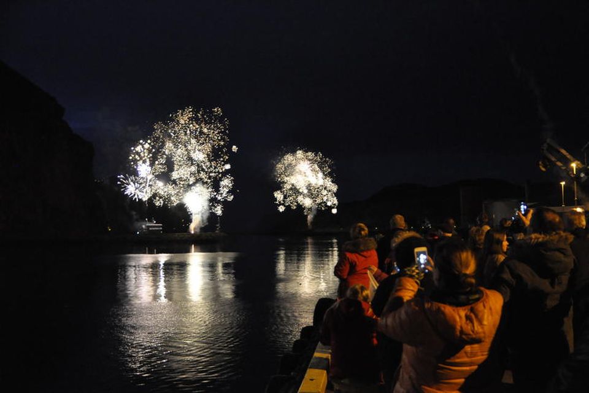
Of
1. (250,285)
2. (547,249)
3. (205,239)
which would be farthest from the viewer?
(205,239)

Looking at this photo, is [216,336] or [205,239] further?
[205,239]

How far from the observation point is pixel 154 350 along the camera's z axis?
947 centimetres

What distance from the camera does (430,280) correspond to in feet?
15.0

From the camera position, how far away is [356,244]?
7.18 metres

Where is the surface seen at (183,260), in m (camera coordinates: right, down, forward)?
(-5.80, 3.31, 30.22)

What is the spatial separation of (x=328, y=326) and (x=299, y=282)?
45.3 ft

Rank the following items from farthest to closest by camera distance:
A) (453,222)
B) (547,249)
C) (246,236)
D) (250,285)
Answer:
(246,236) → (250,285) → (453,222) → (547,249)

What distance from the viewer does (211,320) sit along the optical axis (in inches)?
477

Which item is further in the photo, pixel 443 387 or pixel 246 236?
pixel 246 236

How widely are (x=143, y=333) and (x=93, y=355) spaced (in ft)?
5.51

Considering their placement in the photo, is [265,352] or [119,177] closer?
[265,352]

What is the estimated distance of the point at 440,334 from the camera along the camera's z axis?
10.3ft

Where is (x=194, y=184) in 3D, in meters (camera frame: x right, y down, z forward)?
(-10.13, -1.21, 58.62)

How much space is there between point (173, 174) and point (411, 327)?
56.2 m

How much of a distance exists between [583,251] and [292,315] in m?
8.20

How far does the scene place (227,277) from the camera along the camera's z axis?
20.9 m

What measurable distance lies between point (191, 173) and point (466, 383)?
55.8 m

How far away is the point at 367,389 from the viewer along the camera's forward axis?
494cm

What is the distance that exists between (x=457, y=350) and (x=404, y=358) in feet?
1.14

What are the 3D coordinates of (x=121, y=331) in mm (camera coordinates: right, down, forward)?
(-3304, 2576, 11102)

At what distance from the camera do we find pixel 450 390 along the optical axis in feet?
11.0

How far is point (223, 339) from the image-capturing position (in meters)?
10.3
